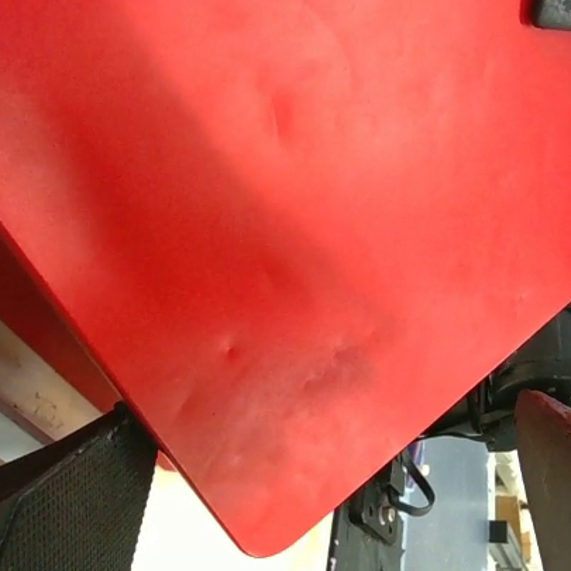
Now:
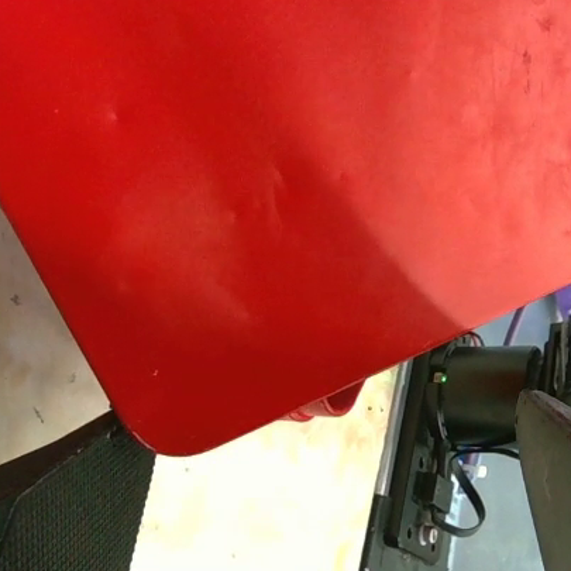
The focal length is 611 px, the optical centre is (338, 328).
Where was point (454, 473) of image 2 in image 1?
[404, 463]
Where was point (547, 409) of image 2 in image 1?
on the gripper
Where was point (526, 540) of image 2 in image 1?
[464, 547]
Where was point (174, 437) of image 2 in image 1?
moved
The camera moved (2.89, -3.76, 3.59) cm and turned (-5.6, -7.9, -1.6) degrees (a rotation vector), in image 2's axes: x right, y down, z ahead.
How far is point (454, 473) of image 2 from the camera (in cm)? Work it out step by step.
Match in image 1: (404, 463)
Lens distortion: small
With the camera's turn undone = (404, 463) rotated by (5.6, 7.9, 1.6) degrees = (486, 407)
Parallax in y = 407 - 473 = -66 px
Pixels from centre = 407 - 328 = 79 px
Depth = (focal length * move down - pixels from centre * move ahead) / parallax = (611 * (-3.76) - 79 * 3.59) / (-66) = (-2297.36 - 283.61) / (-66) = -2580.97 / (-66) = 39.1 cm
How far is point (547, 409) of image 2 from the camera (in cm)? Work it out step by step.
Match in image 1: it moves with the camera, so can't triangulate
Depth ~ 13.0 cm
